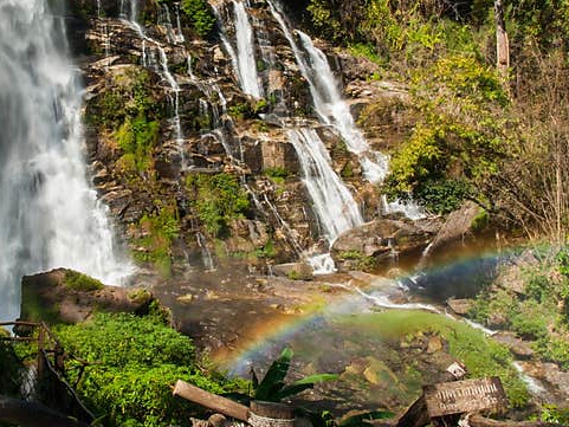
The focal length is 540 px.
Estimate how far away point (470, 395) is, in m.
2.15
